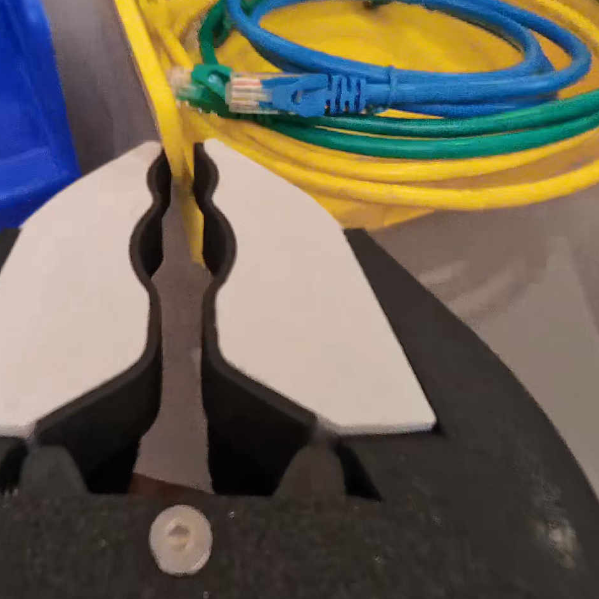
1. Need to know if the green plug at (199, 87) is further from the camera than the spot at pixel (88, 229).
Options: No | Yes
Yes
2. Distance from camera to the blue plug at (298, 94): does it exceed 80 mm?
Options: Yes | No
Yes
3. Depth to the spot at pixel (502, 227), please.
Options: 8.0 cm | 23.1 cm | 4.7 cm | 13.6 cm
23.1 cm
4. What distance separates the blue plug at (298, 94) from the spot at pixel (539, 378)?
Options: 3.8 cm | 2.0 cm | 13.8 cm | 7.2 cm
13.8 cm
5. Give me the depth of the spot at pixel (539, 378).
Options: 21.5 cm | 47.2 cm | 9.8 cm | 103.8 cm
21.5 cm
